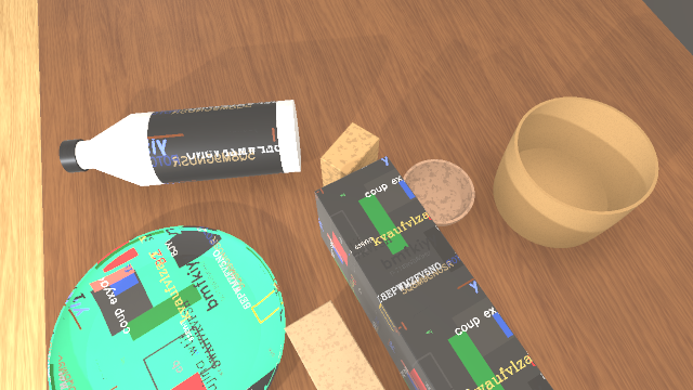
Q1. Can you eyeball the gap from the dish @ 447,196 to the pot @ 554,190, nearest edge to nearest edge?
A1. about 2 cm

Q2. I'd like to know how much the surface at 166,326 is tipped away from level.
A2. about 0 degrees

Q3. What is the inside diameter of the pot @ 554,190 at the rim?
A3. about 11 cm

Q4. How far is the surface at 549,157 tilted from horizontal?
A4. about 0 degrees

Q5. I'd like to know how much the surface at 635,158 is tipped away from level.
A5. about 89 degrees

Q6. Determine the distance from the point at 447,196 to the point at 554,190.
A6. about 10 cm

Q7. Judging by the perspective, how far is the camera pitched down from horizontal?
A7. about 62 degrees

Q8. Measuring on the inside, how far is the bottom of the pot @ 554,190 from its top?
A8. about 7 cm

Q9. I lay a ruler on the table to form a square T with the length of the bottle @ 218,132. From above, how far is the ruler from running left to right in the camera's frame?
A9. about 85 degrees

